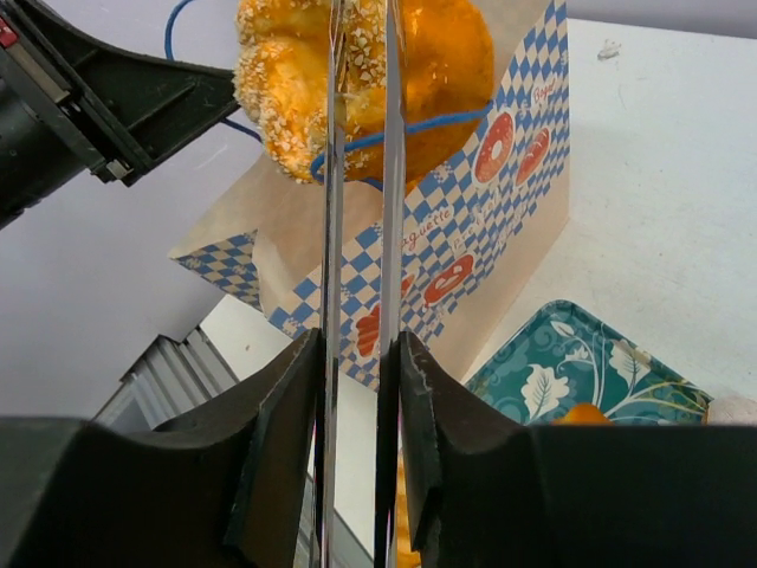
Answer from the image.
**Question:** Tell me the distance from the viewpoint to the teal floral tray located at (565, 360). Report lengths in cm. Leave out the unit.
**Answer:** 44.8

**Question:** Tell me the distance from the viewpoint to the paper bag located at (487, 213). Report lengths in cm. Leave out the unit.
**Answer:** 36.2

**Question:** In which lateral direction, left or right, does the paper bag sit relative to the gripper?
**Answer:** right

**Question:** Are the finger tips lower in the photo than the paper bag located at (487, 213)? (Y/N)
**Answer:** Y

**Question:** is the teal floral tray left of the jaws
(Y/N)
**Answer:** N

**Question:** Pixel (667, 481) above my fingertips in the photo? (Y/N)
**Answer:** N

